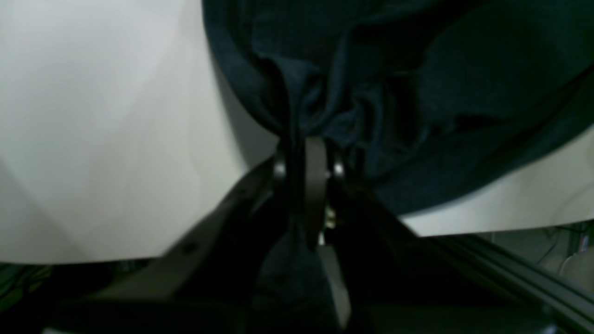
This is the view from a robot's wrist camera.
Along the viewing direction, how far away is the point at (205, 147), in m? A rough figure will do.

Maybe 0.15 metres.

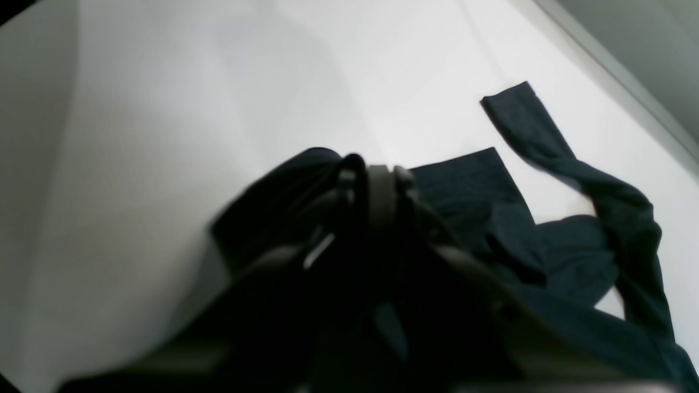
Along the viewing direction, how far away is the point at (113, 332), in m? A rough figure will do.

Maybe 0.17 metres.

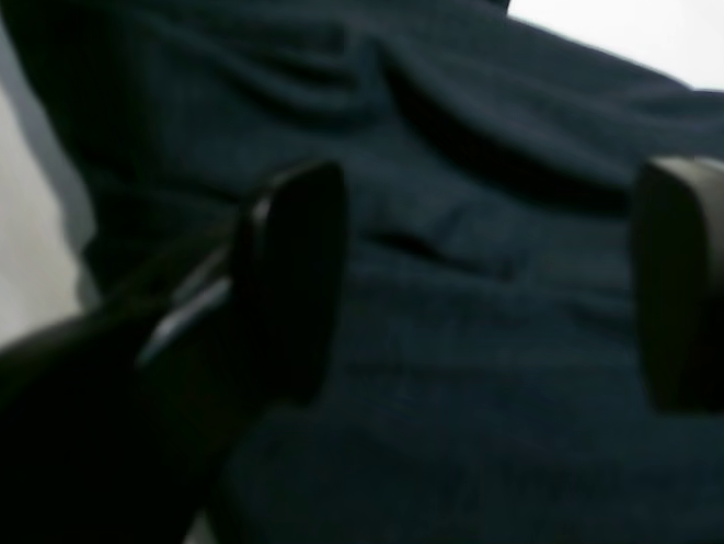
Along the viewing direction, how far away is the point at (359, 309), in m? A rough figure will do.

Maybe 0.20 metres.

